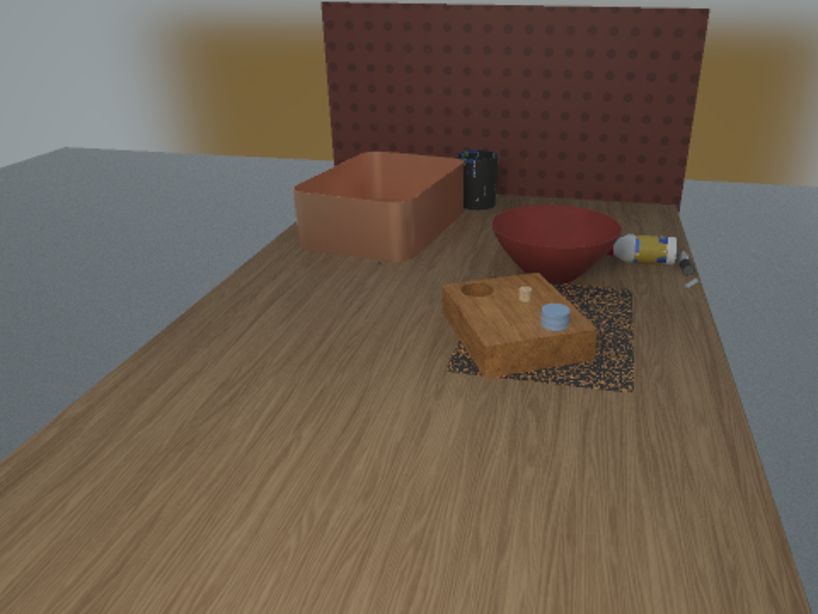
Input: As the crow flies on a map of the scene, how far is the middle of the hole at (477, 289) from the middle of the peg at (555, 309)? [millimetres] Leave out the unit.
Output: 155
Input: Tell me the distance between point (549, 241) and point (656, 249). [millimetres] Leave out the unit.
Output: 198
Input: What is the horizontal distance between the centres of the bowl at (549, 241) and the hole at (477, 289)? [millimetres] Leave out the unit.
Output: 229
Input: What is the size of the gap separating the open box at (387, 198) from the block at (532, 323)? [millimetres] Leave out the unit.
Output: 235
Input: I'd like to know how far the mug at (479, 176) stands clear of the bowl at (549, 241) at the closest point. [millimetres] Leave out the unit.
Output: 273
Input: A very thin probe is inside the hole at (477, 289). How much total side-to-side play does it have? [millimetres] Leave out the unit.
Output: 51
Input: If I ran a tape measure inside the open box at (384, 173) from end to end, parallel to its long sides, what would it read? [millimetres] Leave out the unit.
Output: 349
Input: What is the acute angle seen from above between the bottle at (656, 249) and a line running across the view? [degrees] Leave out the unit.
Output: 13
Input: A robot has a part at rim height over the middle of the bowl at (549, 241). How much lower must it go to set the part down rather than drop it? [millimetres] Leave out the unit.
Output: 91
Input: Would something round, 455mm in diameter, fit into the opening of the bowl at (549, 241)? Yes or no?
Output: no
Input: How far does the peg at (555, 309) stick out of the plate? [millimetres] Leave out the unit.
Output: 23
